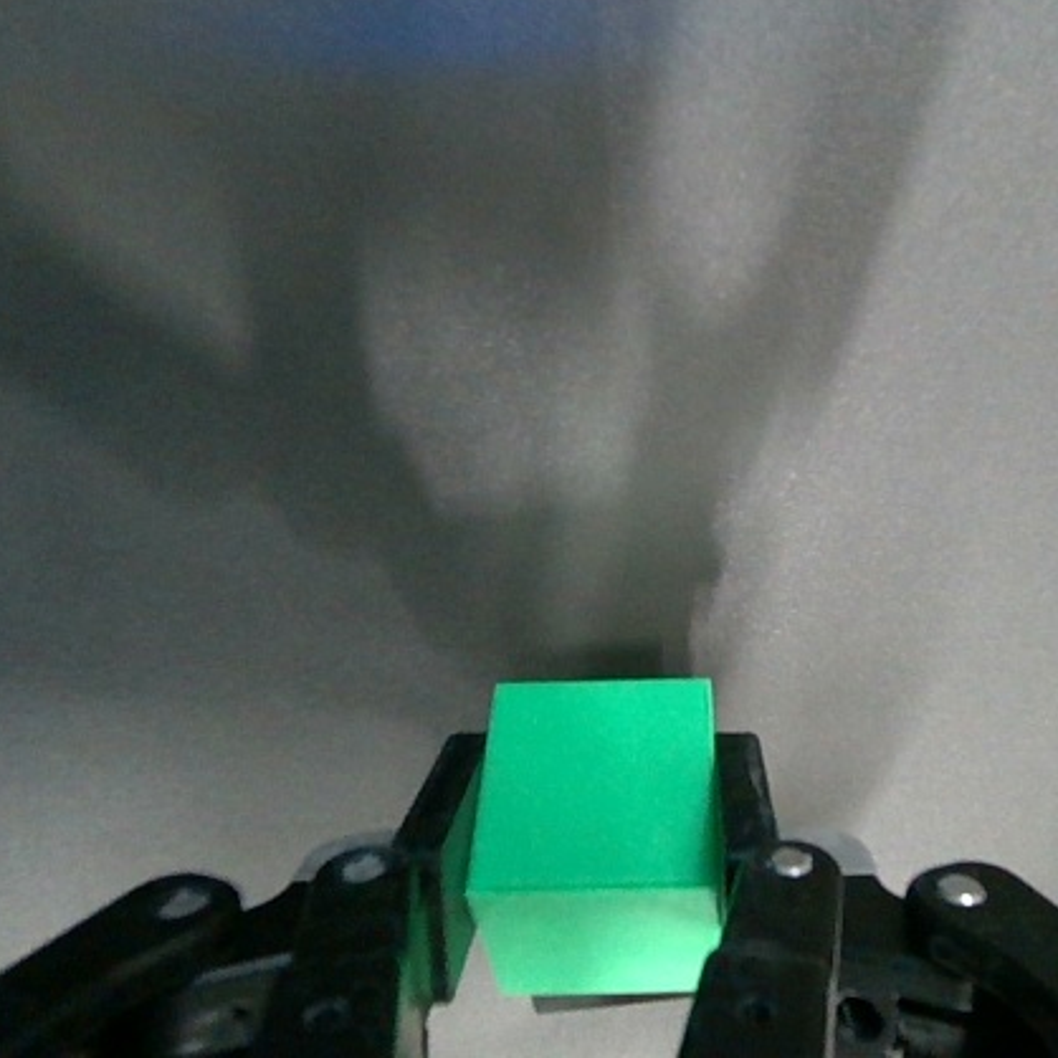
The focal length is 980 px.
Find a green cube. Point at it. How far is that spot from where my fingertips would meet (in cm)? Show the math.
Where the fingertips would meet: pixel (604, 832), depth ≈ 16.4 cm
Green cube: pixel (596, 828), depth ≈ 13.5 cm
Ahead = object depth − fingertip depth = 13.5 − 16.4 = -2.9 cm
Right of the fingertips ≈ 0.1 cm
Down from the fingertips ≈ -1.2 cm
Total distance = √(ahead² + right² + down²) = √((-2.9)² + 0.1² + (-1.2)²) = 3.1 cm
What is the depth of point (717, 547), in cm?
16.3
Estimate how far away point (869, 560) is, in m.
0.167
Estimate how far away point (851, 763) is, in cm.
20.0
